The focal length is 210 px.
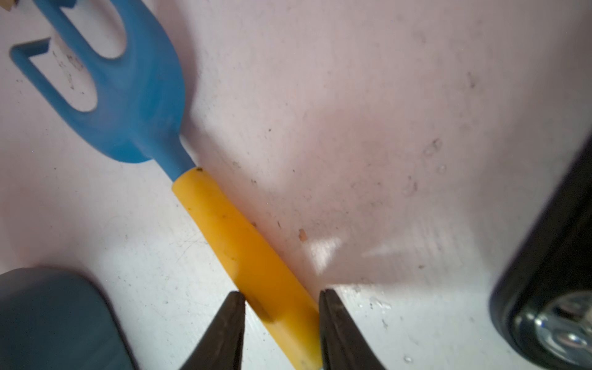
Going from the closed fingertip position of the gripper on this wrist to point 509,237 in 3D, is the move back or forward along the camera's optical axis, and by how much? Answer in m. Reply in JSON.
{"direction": "back", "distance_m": 0.019}

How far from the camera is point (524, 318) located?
0.241ft

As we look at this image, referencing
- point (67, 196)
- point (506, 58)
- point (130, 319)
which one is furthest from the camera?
point (130, 319)

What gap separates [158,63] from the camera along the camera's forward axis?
0.282 ft

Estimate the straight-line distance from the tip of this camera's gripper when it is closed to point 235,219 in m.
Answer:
0.044

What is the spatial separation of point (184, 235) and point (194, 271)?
0.024 m

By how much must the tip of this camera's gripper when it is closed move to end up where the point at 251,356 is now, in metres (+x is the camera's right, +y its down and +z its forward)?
(-0.025, 0.057, 0.044)

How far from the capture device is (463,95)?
7.0 cm

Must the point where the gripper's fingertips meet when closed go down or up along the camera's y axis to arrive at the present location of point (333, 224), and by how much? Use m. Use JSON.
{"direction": "up", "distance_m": 0.033}

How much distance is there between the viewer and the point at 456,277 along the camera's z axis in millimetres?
86

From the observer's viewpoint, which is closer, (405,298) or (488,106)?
(488,106)

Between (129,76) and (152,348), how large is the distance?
0.657 ft

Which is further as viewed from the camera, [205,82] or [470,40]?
[205,82]

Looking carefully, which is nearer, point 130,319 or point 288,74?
point 288,74

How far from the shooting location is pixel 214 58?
0.299ft

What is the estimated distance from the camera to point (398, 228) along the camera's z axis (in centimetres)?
8.9

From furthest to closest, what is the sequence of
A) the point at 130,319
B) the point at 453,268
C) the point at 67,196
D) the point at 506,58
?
the point at 130,319 > the point at 67,196 > the point at 453,268 > the point at 506,58

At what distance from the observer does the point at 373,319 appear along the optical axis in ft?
0.345

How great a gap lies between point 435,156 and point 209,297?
0.144 metres

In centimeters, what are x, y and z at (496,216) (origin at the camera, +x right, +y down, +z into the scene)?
(7.6, 1.1, 7.5)

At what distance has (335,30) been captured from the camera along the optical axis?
0.076 meters

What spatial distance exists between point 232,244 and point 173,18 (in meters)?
0.097

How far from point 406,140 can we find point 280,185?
0.181ft

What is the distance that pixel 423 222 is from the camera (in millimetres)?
85

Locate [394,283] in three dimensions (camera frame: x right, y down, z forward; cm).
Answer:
(5.0, 4.3, 9.6)

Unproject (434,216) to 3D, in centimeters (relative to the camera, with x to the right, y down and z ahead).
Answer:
(5.9, 1.2, 8.3)

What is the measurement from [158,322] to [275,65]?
191mm
